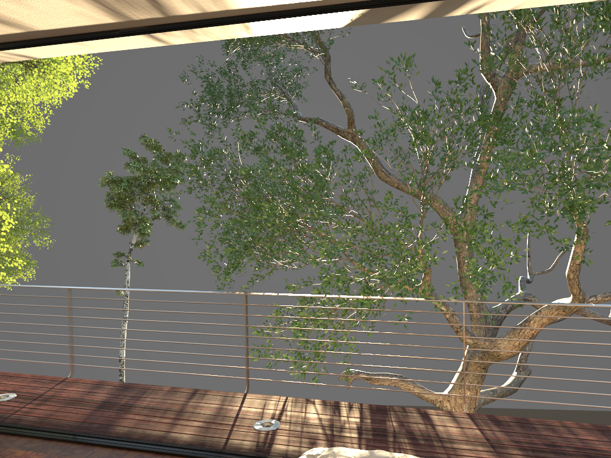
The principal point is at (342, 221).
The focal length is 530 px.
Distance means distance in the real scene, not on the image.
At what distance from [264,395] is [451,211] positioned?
328 inches

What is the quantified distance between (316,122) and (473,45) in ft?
16.2

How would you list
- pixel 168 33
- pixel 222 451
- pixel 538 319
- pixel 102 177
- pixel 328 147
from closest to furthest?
pixel 222 451 → pixel 168 33 → pixel 328 147 → pixel 538 319 → pixel 102 177

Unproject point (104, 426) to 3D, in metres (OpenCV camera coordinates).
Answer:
(-1.57, 1.36, 3.48)

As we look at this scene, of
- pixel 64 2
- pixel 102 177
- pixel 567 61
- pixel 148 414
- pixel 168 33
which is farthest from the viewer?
pixel 102 177

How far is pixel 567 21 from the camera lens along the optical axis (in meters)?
6.08

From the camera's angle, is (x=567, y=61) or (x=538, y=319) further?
(x=538, y=319)

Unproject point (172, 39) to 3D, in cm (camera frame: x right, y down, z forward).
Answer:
(-116, -124, 359)

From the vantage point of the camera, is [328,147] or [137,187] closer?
[328,147]

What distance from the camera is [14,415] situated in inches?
145

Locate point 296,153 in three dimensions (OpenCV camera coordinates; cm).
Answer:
(-65, -97, 758)

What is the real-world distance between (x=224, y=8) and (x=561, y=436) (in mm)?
3134

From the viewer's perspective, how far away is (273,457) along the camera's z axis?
3006mm

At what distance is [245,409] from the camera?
3.74 m

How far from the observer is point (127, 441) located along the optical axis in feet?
10.7

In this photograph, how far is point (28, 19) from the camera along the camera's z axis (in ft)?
8.86

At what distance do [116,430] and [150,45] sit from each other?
266 cm

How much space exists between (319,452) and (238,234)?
27.4ft

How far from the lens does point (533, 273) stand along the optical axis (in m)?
14.1

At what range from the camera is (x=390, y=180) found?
1141cm

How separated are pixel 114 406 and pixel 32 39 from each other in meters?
2.54

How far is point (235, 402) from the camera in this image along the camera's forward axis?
3.87m
